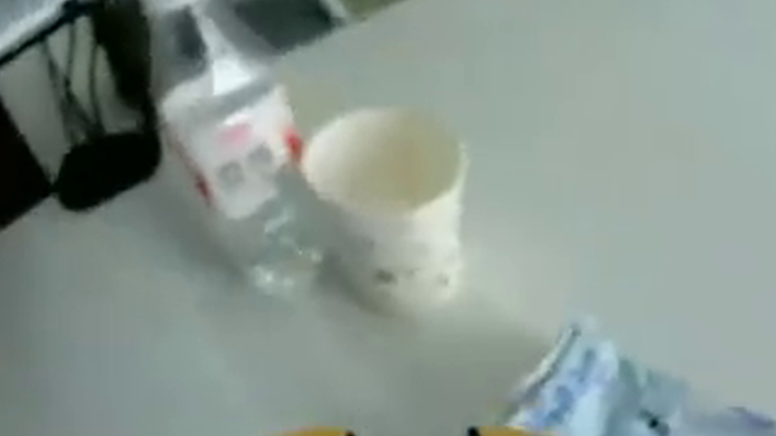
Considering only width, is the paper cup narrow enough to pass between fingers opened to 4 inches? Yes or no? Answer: yes
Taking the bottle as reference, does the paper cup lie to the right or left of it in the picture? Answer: right
